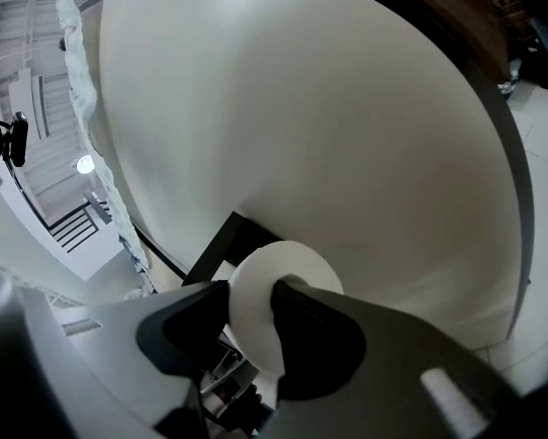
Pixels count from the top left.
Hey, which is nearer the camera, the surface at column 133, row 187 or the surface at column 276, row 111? surface at column 276, row 111
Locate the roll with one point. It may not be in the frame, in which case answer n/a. column 282, row 260
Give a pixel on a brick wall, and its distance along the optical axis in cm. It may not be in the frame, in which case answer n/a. n/a
